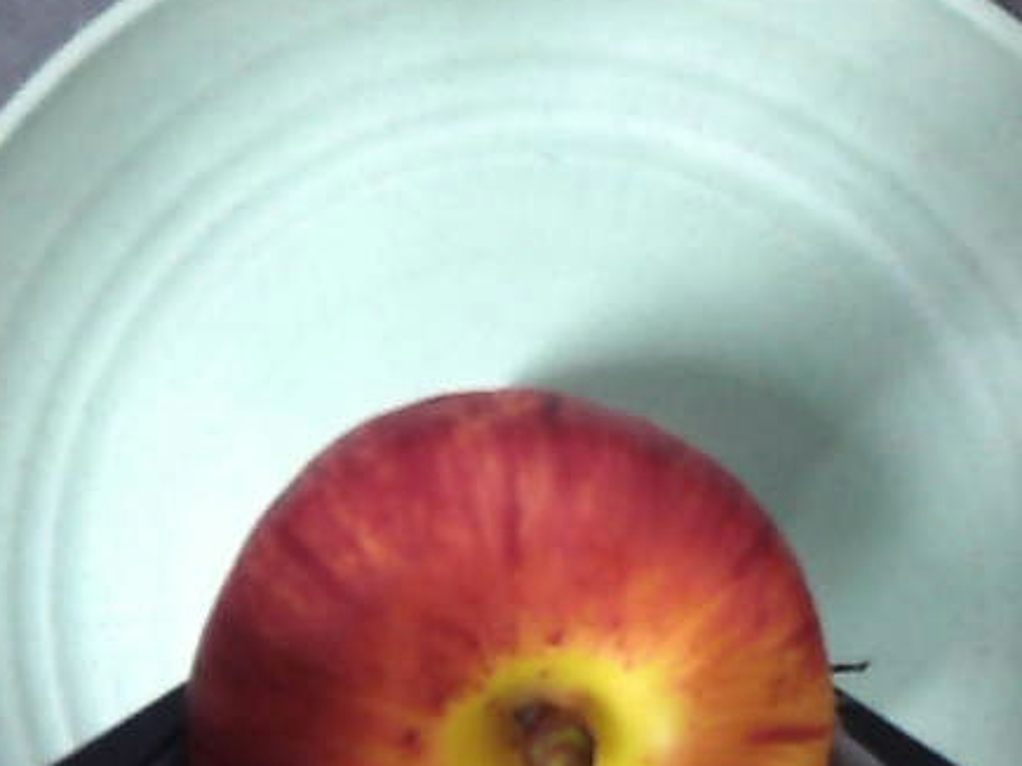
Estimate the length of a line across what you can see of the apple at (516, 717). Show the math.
Actual span ≈ 6.4 cm
Edges: (190, 725), (832, 710)
Span in the image = √((832 - 190)² + (725 - 710)²) = 642 px
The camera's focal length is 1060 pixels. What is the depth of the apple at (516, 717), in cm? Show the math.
Depth = focal length · actual span / span in the image = 1060 · 6.4 / 642 = 10.6 cm
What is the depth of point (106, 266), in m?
0.163
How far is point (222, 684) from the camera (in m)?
0.104
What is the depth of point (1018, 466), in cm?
15.3
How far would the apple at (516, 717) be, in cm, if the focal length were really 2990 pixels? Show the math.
Depth = focal length · actual span / span in the image = 2990 · 6.4 / 642 = 29.8 cm
